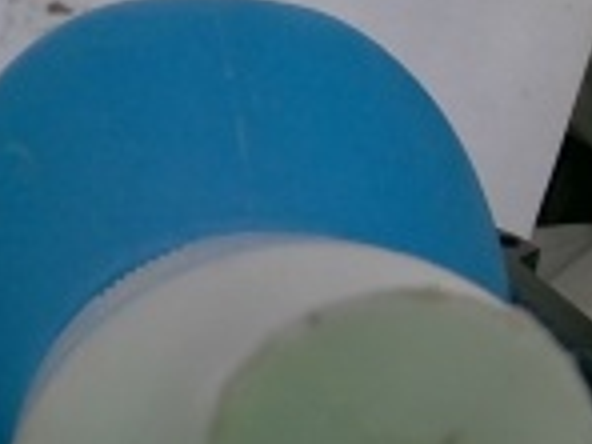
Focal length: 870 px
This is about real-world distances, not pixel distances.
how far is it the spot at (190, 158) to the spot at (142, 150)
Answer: 0.005m
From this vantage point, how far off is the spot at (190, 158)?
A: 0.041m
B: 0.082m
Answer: B
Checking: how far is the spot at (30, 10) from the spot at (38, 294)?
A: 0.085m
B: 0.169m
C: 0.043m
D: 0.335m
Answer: D
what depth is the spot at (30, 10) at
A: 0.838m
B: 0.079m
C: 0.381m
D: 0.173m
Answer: C
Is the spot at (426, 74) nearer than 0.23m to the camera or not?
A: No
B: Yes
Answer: A
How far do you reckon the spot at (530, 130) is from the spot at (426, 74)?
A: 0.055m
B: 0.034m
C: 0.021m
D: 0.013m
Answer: A
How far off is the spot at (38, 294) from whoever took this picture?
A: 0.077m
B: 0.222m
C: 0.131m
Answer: A
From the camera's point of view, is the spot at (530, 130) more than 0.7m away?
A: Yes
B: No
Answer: B
